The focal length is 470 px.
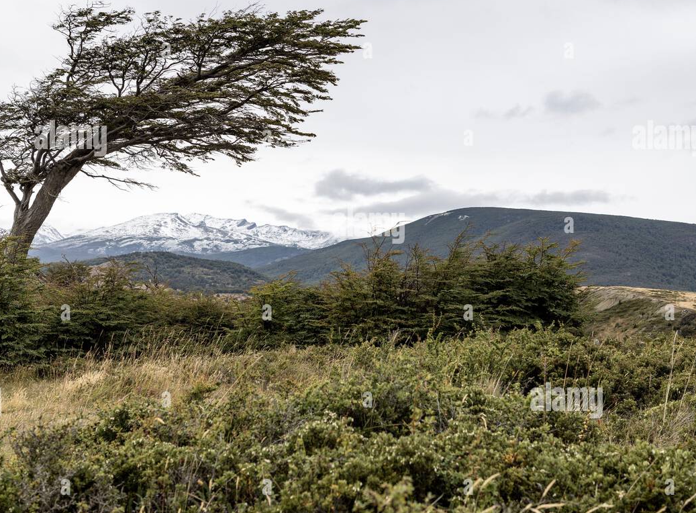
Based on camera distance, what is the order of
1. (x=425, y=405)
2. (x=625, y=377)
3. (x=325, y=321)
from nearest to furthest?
(x=425, y=405)
(x=625, y=377)
(x=325, y=321)

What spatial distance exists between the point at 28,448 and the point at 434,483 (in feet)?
8.46

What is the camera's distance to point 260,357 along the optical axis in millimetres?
7721

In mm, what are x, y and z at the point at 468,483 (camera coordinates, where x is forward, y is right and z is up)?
(2325, 613, -1146)

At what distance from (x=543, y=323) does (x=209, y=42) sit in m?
12.9

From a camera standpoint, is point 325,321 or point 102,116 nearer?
point 325,321

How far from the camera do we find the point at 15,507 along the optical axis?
2.40 metres

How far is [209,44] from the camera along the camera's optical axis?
49.3 ft

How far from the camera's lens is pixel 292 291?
11547mm

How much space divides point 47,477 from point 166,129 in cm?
1544

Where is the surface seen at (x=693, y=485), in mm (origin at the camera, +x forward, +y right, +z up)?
(2332, 1793, -1186)

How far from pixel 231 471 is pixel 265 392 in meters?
2.26

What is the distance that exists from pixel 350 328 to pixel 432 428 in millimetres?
7192

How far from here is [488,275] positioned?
1089 centimetres

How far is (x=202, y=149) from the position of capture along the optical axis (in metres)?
16.9

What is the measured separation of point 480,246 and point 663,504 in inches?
369

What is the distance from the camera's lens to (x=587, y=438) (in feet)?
11.4

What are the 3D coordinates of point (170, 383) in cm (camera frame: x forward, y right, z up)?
(641, -239, -172)

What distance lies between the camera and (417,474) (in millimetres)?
2546

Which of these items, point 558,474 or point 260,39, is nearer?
point 558,474

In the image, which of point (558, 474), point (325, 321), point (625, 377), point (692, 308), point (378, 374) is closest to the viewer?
point (558, 474)

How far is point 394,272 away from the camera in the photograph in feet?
34.2

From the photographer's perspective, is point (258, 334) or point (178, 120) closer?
point (258, 334)
